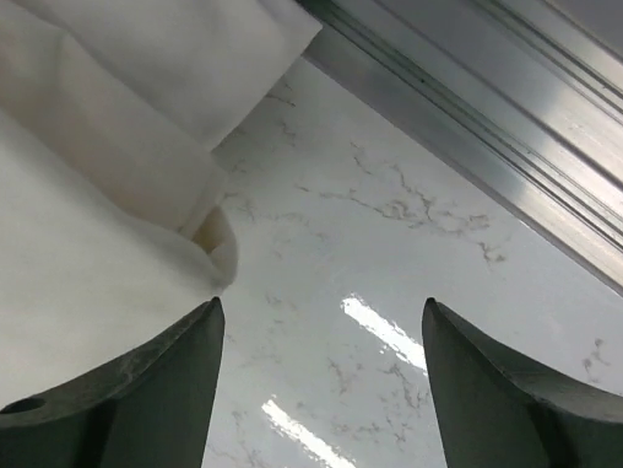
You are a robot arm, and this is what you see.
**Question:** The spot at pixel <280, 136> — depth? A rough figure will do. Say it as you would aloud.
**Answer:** Eight inches

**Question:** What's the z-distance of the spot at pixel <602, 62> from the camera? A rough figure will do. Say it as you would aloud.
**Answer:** Six inches

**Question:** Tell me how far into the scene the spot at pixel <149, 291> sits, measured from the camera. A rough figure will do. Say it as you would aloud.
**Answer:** Six inches

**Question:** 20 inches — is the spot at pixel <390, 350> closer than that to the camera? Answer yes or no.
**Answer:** Yes

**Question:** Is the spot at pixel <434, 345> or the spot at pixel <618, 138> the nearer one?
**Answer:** The spot at pixel <434, 345>

